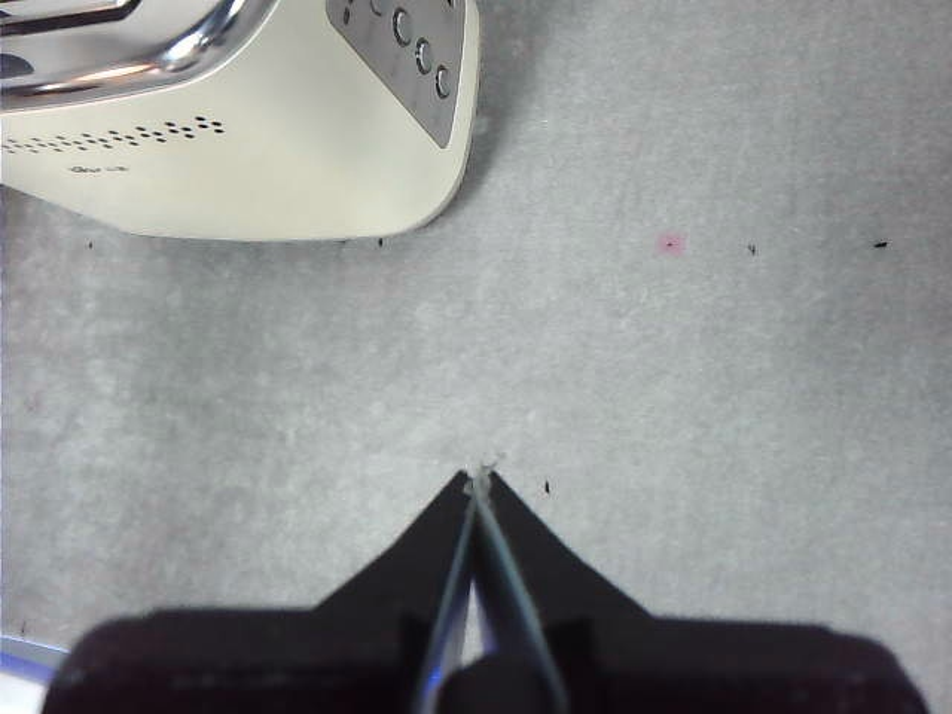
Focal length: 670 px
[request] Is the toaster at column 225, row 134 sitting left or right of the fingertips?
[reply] Left
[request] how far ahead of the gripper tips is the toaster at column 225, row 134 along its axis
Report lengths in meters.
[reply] 0.143m
